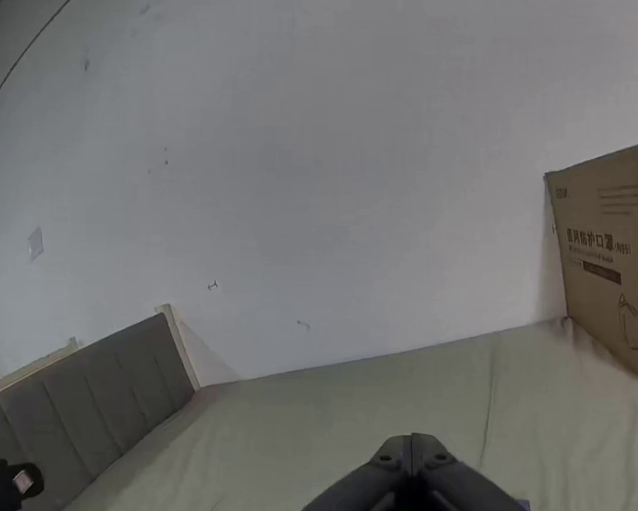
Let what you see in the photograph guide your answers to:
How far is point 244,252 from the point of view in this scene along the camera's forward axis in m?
1.236

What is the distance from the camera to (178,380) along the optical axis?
4.168 ft

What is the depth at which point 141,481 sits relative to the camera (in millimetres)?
685

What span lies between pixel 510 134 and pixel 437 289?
1.895 ft

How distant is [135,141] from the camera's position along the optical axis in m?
1.352

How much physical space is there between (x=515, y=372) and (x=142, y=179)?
1.554m

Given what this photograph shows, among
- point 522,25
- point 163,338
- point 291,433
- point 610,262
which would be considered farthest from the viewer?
point 163,338

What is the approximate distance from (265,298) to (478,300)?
2.479ft

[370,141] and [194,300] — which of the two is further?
[194,300]

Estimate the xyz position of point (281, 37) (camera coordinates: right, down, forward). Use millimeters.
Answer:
(-189, -820, 1123)

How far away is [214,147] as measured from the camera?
4.048ft

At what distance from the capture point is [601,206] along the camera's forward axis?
22.53 inches

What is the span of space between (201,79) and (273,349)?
1.106 metres

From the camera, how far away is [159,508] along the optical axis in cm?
55.9

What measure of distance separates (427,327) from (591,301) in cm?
54.3

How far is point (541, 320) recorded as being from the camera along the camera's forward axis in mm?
934

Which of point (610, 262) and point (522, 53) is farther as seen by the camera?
point (522, 53)

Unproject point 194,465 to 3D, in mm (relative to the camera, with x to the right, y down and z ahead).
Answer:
(-352, 507, 719)

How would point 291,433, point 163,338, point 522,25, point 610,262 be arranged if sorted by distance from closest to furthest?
1. point 610,262
2. point 291,433
3. point 522,25
4. point 163,338

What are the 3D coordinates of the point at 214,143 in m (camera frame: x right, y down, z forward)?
(-0.412, -0.426, 1.233)

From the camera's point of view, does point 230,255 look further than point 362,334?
Yes

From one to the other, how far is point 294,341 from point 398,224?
563 mm

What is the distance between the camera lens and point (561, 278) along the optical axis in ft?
2.988
